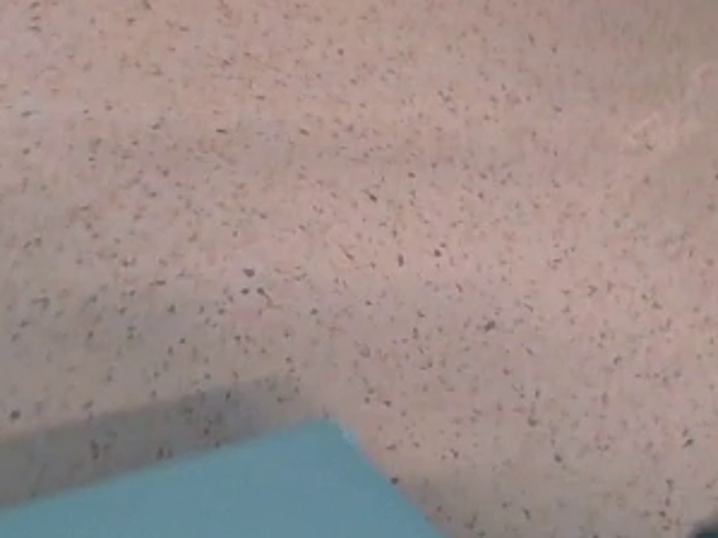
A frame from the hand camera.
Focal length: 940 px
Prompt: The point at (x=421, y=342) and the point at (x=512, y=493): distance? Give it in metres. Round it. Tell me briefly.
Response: ~0.07m

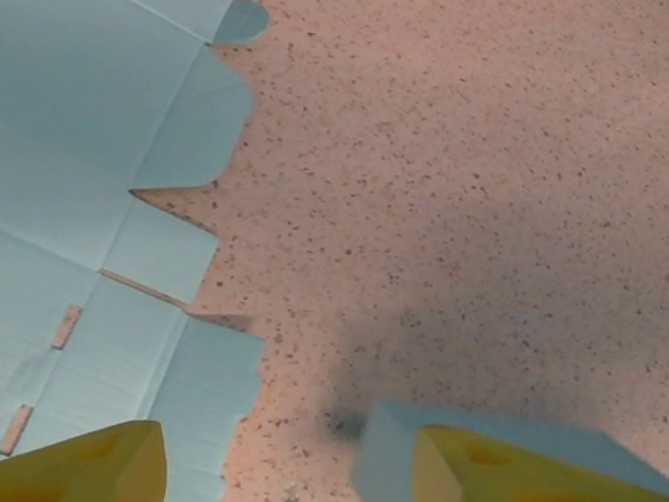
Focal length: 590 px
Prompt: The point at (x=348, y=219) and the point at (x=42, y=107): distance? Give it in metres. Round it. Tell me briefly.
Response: ~0.17m

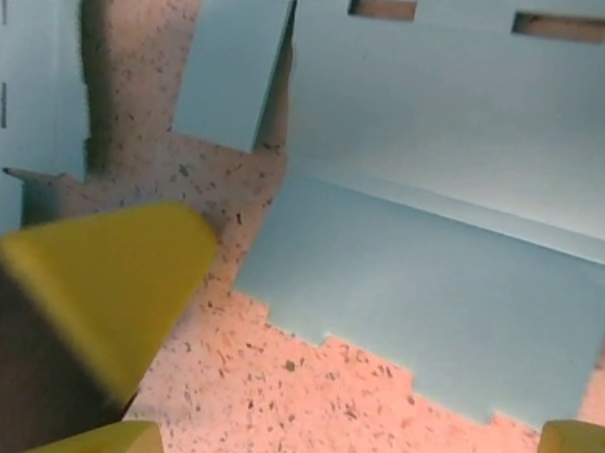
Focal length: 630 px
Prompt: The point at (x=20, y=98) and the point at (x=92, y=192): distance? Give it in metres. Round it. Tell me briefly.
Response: ~0.07m

